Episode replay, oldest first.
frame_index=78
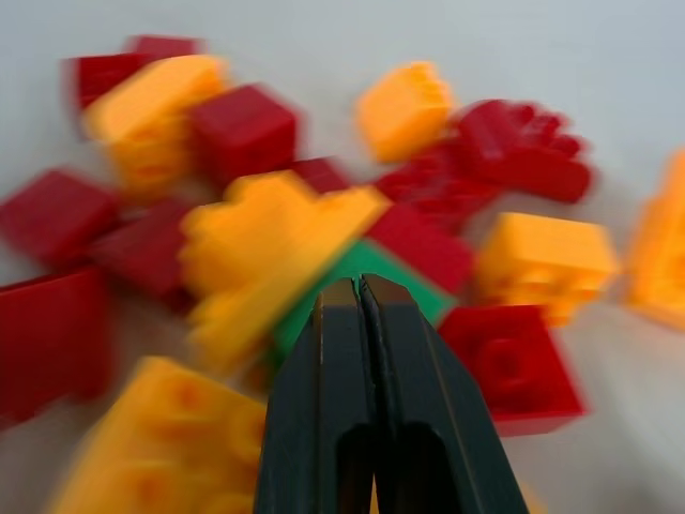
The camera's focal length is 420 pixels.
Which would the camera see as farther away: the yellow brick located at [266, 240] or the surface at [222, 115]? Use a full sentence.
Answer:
Of the yellow brick located at [266, 240] and the surface at [222, 115], the one with the larger depth is the surface at [222, 115].
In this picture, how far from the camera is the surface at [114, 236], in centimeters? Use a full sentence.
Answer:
The depth of the surface at [114, 236] is 12.6 cm.
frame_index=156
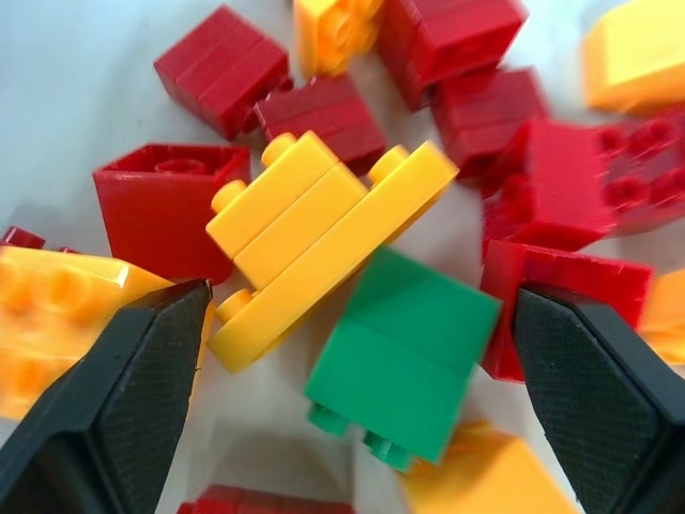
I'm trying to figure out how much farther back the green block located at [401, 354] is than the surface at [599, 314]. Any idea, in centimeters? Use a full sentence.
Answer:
The distance from the camera to the green block located at [401, 354] exceeds that to the surface at [599, 314] by 2.0 cm.
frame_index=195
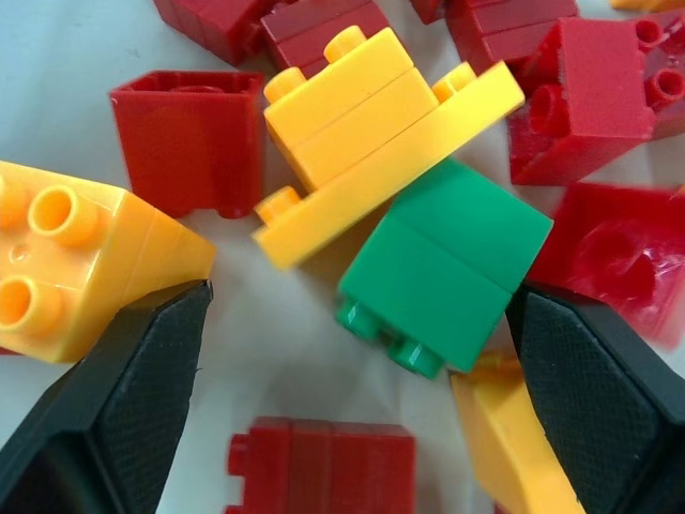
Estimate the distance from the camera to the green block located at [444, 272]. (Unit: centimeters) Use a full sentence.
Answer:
Relative to the camera, the green block located at [444, 272] sits at a depth of 8.9 cm.
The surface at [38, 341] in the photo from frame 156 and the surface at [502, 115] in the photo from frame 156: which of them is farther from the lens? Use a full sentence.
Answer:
Comparing how far the surface at [38, 341] in the photo from frame 156 and the surface at [502, 115] in the photo from frame 156 are from the camera, the farther is the surface at [502, 115] in the photo from frame 156.
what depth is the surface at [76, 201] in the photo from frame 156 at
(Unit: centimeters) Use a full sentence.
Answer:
The surface at [76, 201] in the photo from frame 156 lies at roughly 12.7 cm from the camera.
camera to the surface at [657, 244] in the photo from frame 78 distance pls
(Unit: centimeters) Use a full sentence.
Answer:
The distance between the lens and the surface at [657, 244] in the photo from frame 78 is 13.7 cm.
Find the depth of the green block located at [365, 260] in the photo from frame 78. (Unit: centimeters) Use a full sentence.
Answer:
The camera sees the green block located at [365, 260] in the photo from frame 78 at a depth of 11.5 cm.
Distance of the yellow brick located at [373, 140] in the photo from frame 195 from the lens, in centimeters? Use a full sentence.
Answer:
The depth of the yellow brick located at [373, 140] in the photo from frame 195 is 8.8 cm.
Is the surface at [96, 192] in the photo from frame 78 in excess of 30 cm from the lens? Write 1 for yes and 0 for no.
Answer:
0
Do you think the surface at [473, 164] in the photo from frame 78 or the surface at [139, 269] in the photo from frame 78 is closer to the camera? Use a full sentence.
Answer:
Looking at the surface at [473, 164] in the photo from frame 78 and the surface at [139, 269] in the photo from frame 78, what sits nearer the lens is the surface at [139, 269] in the photo from frame 78.
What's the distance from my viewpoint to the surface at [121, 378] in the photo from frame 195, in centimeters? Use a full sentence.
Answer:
The depth of the surface at [121, 378] in the photo from frame 195 is 6.3 cm.
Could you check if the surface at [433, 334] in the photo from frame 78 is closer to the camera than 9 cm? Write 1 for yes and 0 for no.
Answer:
1
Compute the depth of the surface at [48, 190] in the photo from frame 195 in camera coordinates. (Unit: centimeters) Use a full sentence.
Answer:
Looking through the camera, the surface at [48, 190] in the photo from frame 195 is about 7.3 cm away.
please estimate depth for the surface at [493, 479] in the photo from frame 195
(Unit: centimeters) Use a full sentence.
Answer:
As far as I can tell, the surface at [493, 479] in the photo from frame 195 is 9.8 cm from the camera.
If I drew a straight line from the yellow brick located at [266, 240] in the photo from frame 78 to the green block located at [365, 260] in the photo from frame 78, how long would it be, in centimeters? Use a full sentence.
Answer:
The actual distance between the yellow brick located at [266, 240] in the photo from frame 78 and the green block located at [365, 260] in the photo from frame 78 is close to 2.7 cm.
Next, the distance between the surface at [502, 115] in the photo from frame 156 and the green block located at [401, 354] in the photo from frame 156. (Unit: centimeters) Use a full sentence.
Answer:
The distance of the surface at [502, 115] in the photo from frame 156 from the green block located at [401, 354] in the photo from frame 156 is about 7.8 cm.
